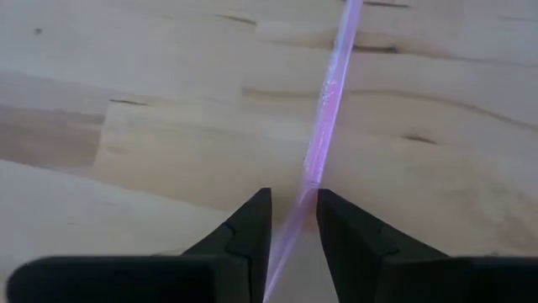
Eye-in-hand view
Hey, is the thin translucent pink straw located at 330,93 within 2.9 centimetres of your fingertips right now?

Nope.

